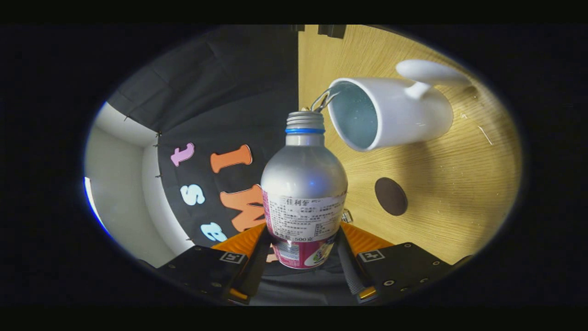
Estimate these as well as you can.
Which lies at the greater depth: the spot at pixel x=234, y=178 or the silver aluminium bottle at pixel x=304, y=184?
spot at pixel x=234, y=178

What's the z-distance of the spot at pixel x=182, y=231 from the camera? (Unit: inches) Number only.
41.1

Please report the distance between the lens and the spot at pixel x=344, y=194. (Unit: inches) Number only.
4.1

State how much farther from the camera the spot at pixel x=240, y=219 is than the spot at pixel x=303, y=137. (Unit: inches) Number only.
33.4

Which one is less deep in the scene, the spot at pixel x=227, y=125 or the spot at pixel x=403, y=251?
spot at pixel x=403, y=251

